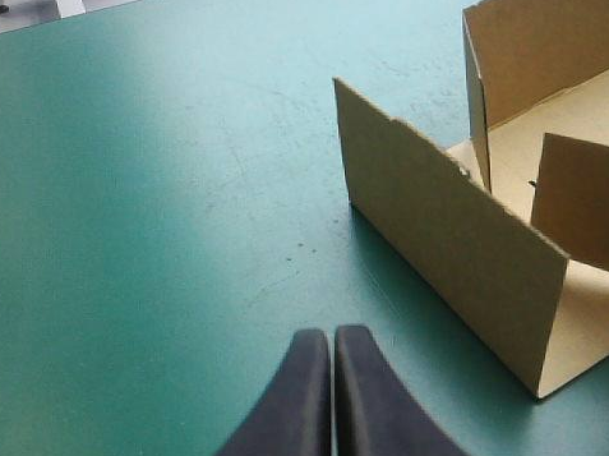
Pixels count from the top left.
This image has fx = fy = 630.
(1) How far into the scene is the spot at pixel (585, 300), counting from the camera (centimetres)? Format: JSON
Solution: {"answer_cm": 35.2}
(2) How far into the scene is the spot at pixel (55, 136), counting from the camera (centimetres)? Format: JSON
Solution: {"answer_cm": 53.9}
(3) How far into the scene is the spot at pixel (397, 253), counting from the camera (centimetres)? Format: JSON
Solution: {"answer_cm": 39.7}
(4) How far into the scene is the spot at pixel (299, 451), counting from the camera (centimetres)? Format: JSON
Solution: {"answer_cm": 7.8}
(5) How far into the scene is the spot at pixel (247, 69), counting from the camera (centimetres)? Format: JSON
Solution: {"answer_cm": 58.5}
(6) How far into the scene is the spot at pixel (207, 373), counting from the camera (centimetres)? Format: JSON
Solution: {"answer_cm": 35.1}
